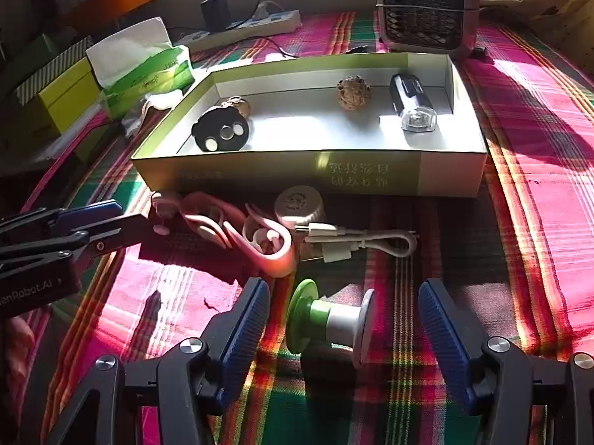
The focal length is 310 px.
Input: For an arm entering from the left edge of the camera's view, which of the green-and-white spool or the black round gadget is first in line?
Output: the black round gadget
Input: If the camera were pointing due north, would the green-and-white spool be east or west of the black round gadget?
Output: east
